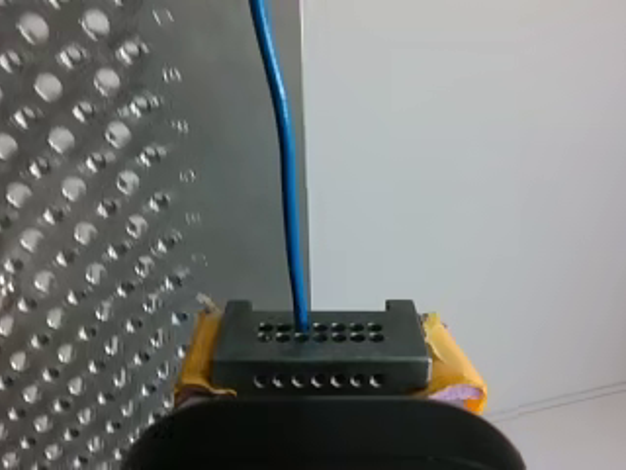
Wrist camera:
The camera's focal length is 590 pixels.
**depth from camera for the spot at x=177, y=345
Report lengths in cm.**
27.7 centimeters

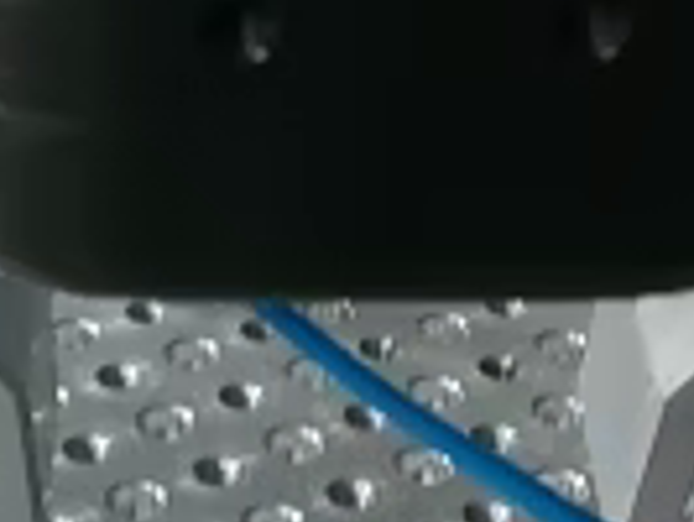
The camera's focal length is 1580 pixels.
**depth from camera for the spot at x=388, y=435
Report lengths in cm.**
24.5 centimeters

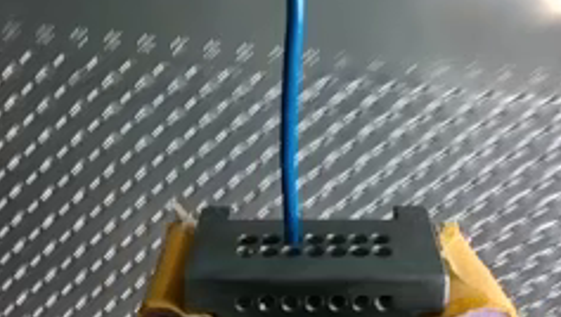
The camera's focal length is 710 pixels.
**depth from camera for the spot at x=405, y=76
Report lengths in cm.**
43.5 centimeters

